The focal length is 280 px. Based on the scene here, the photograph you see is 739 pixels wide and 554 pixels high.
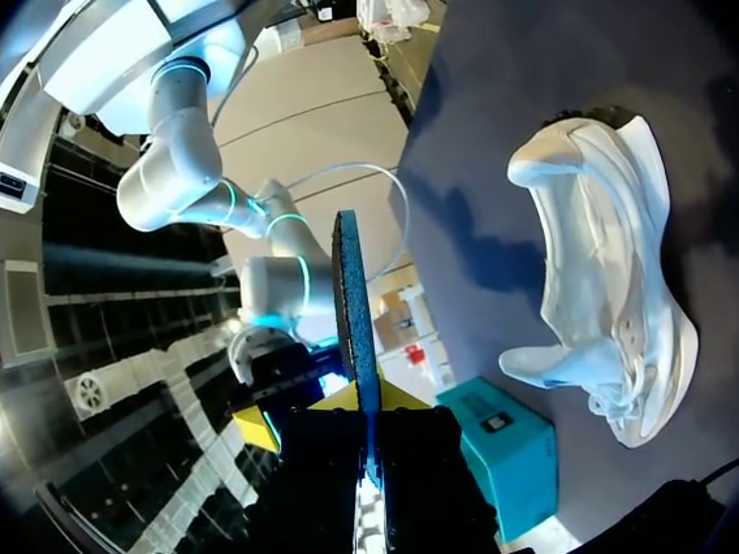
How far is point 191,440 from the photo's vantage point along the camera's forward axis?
13.609 feet

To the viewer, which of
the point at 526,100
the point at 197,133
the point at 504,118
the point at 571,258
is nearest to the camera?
the point at 571,258

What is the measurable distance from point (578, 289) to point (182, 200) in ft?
1.608

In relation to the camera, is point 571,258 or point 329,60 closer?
point 571,258

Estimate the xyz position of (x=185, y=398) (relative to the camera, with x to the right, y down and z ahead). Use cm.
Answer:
(-404.5, 267.5, 462.1)

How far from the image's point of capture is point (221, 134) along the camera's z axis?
2003 mm

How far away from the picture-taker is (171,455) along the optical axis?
3258 millimetres

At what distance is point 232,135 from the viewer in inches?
79.48

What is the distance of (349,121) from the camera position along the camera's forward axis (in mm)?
2148

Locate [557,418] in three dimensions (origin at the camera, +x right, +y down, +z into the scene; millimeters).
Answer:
(314, 237, 336)

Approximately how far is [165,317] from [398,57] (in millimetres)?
6477

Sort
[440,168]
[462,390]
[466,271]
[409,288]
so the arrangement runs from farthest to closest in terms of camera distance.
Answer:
1. [409,288]
2. [462,390]
3. [466,271]
4. [440,168]

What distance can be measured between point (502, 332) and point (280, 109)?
249.5cm

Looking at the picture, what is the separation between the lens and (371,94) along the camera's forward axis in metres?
2.151

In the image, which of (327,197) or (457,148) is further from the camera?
(327,197)

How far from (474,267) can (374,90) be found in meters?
2.385

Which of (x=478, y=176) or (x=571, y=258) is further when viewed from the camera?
(x=478, y=176)

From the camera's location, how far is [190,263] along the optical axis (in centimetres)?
591.4

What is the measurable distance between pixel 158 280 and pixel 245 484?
5.529m

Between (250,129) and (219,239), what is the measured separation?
5987mm

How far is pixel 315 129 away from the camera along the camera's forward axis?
6.941 ft

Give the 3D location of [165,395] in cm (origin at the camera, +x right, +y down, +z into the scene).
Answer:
(-410.6, 240.4, 403.7)

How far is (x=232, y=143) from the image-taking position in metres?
2.025
